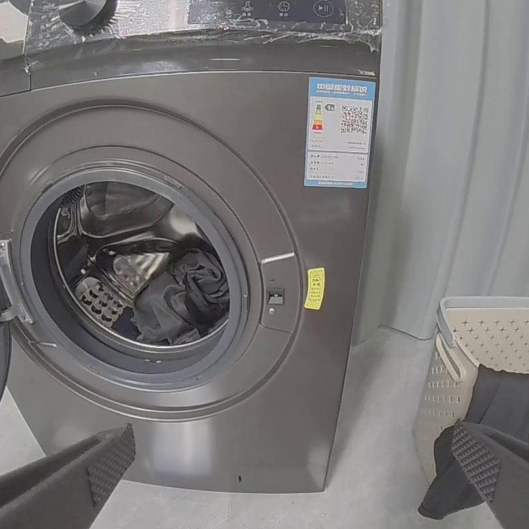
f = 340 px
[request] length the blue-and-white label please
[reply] I make the blue-and-white label about 110 millimetres.
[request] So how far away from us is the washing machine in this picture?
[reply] That's 446 millimetres.
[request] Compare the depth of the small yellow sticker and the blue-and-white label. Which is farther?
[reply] Looks like the small yellow sticker.
